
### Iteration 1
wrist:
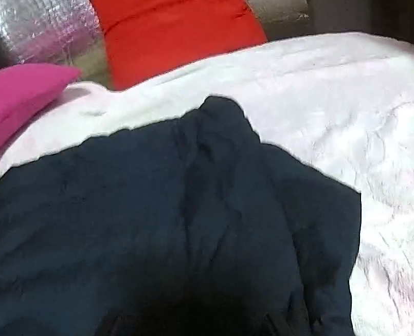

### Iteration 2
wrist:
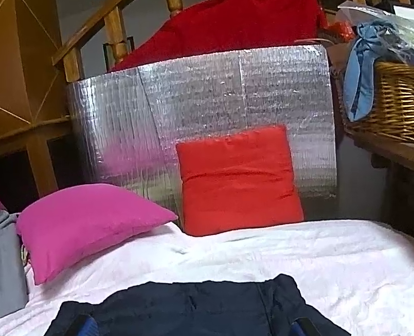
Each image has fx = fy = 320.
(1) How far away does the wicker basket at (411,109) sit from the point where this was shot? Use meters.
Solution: 0.707
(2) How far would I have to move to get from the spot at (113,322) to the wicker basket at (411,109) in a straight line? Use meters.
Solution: 0.858
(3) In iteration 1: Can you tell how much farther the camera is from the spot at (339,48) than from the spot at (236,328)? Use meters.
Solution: 0.382
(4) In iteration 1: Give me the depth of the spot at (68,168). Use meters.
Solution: 0.301
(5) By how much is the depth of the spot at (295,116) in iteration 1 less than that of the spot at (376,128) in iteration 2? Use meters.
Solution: 0.434
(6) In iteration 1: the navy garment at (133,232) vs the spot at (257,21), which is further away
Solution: spot at (257,21)
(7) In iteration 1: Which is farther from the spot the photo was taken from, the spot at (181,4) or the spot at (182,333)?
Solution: spot at (181,4)
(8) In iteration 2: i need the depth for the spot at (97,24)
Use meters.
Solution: 1.192
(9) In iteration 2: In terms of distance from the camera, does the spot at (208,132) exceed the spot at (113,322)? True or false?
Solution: true
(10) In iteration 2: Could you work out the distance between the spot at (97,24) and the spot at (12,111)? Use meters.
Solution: 0.505
